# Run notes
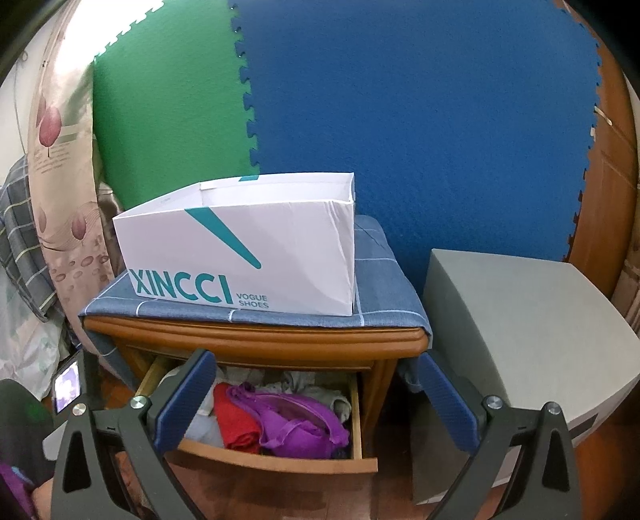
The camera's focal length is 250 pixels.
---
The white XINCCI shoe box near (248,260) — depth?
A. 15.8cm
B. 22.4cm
B. 22.4cm
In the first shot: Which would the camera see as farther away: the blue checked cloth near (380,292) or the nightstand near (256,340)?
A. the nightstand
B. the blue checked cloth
B. the blue checked cloth
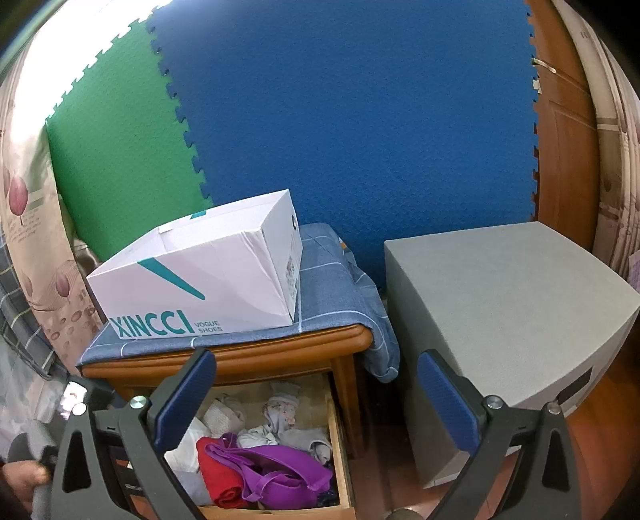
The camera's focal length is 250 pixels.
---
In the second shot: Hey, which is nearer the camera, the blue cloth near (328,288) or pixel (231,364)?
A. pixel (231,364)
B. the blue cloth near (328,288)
A. pixel (231,364)
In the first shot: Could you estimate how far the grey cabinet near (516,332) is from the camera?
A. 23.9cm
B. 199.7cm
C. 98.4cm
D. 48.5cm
A. 23.9cm
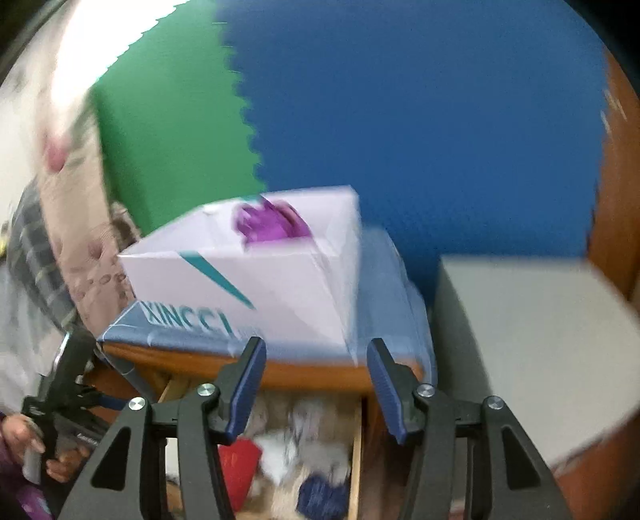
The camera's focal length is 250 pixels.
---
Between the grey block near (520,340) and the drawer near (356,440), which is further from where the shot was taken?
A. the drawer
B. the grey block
A. the drawer
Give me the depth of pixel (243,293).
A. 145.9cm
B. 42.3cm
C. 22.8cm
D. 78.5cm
C. 22.8cm
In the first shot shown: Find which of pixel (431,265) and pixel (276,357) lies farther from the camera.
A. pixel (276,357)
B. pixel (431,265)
B. pixel (431,265)
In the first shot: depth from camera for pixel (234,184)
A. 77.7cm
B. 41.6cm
B. 41.6cm
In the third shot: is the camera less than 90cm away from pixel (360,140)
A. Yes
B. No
A. Yes
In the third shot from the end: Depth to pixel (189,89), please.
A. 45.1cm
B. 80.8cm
A. 45.1cm
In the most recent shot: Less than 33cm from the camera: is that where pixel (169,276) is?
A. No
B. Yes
B. Yes
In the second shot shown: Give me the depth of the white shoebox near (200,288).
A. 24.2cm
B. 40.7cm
A. 24.2cm
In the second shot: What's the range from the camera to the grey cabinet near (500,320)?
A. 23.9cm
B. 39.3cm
A. 23.9cm
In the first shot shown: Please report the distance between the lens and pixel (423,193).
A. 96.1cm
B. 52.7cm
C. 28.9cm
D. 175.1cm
B. 52.7cm
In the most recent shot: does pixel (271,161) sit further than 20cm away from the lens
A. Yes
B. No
A. Yes
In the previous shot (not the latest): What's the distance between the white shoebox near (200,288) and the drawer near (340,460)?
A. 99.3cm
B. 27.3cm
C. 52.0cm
B. 27.3cm
